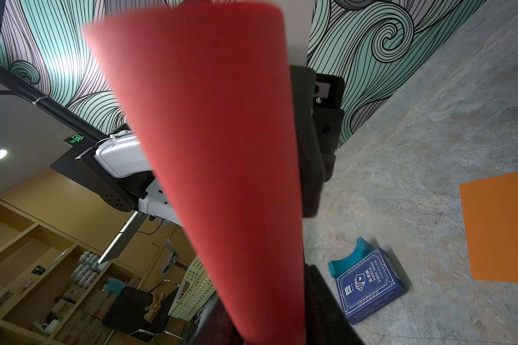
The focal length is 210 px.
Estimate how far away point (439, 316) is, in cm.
22.6
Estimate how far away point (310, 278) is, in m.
0.080
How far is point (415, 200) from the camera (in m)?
0.325
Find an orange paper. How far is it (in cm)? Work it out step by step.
Position in the image: (511, 204)
Edge pixels: (510, 173), (510, 281)
Size in pixels = 281 − 173 = 108 px
Real size ≈ 11.3 cm
Distance = focal length × real size ÷ size in pixels = 210 × 11.3 ÷ 108 = 22.0 cm
